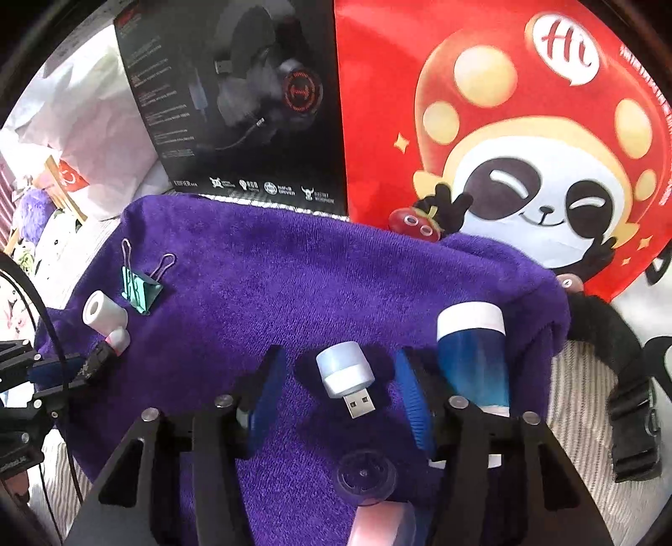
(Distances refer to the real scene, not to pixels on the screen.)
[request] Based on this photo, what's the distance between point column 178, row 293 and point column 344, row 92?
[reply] Roughly 6.6 inches.
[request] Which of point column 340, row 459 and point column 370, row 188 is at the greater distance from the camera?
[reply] Point column 370, row 188.
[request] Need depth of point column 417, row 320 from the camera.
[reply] Roughly 5.4 inches.
